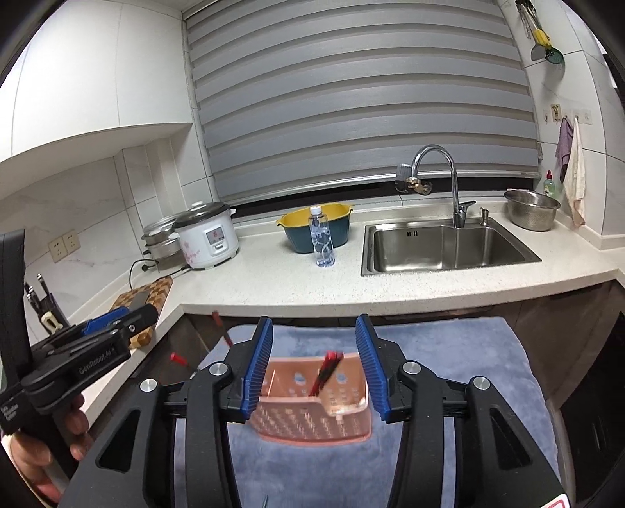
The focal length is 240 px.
<question>If you measured straight from point (x=299, y=81) to point (x=463, y=349) with a ruler, what would you get? Use centimetres. Round it.</question>
<answer>113</answer>
<question>How far away does point (x=161, y=180) sit from the point where this was shot? Use centimetres. Round it.</question>
<answer>105</answer>
<question>Quick one: depth of point (x=299, y=81)? Use centimetres. Round it.</question>
<answer>85</answer>
<question>I need the actual distance from point (x=308, y=424) to point (x=431, y=301), not the on-screen one. Use centimetres. Round it.</question>
<answer>38</answer>
<question>Camera-to-point (x=308, y=424) range? Use centimetres. Round it.</question>
<answer>27</answer>
<question>Tell me the distance between point (x=403, y=113) and point (x=357, y=195). Use centimetres. Round it.</question>
<answer>44</answer>
<question>Estimate the distance from the camera to point (x=463, y=349). Use centimetres. Round it.</question>
<answer>38</answer>
